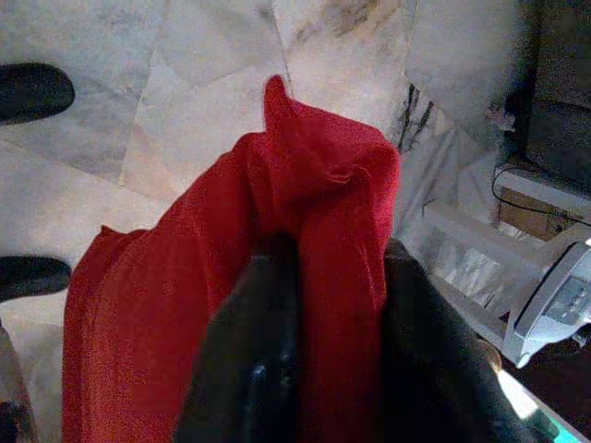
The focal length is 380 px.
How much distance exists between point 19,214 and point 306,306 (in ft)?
2.043

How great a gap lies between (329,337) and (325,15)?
684 mm

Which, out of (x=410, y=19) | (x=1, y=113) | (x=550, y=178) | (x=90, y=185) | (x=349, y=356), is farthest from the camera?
(x=550, y=178)

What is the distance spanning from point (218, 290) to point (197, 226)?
21 mm

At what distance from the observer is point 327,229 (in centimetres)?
6.9

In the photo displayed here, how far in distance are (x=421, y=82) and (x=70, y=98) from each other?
65.9 centimetres

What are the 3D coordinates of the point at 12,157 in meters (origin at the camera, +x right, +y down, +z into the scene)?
(-0.388, -0.085, 0.507)

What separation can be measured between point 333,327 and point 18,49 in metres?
0.587

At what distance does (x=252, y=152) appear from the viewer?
3.88 inches

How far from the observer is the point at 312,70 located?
66.9 cm

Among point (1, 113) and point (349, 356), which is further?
point (1, 113)

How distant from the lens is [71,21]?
484 mm

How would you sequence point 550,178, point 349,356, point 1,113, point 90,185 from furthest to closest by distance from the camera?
point 550,178, point 90,185, point 1,113, point 349,356

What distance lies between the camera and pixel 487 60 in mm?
859

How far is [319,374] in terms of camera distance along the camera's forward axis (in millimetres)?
62

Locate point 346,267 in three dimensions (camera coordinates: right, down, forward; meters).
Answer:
(0.009, 0.008, 0.065)

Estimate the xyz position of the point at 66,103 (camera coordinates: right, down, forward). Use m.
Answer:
(-0.320, -0.162, 0.517)

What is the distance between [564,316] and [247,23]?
0.812m

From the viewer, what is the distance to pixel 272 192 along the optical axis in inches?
3.38

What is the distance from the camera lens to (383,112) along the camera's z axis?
785mm

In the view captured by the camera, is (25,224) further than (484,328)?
No

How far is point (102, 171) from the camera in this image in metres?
0.571

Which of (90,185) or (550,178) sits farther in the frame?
(550,178)
